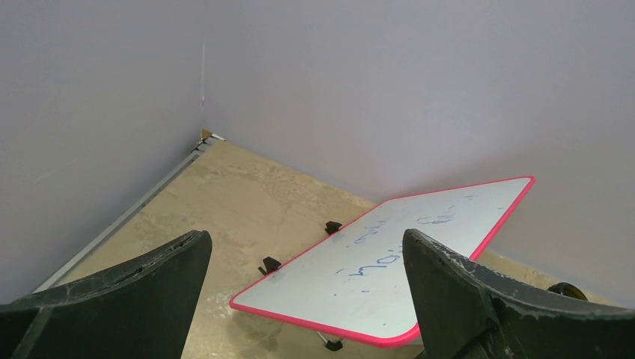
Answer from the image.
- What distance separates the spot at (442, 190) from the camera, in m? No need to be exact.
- I'd say 0.62 meters.
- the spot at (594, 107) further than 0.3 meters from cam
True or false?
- true
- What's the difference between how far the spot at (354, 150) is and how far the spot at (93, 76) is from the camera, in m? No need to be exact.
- About 0.25 meters further away.
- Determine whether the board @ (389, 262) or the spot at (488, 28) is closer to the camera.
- I'd say the board @ (389, 262).
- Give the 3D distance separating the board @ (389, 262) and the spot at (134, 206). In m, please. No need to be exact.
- My estimate is 0.47 meters.
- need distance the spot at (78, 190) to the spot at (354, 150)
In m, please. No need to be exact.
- Around 0.48 meters.
